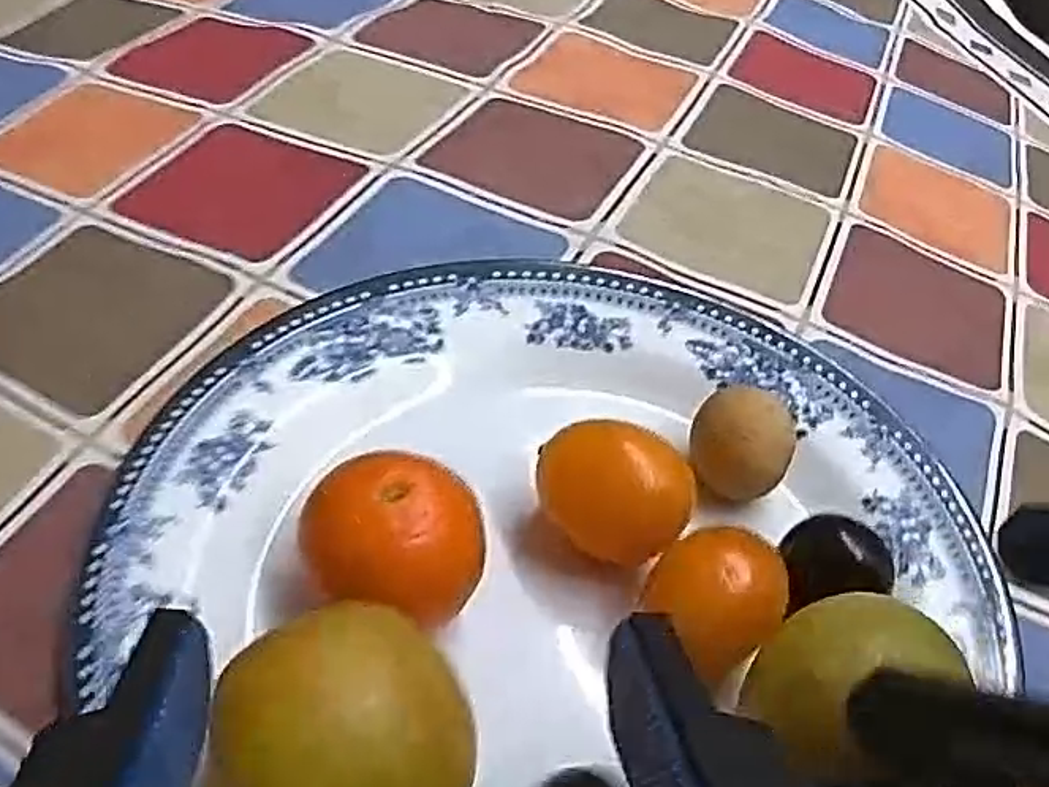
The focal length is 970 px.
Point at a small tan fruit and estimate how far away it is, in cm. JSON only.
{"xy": [739, 429], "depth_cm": 22.7}
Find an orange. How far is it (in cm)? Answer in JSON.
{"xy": [388, 529], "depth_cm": 19.2}
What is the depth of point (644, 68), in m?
0.41
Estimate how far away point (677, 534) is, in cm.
21.3
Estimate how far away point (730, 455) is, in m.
0.23
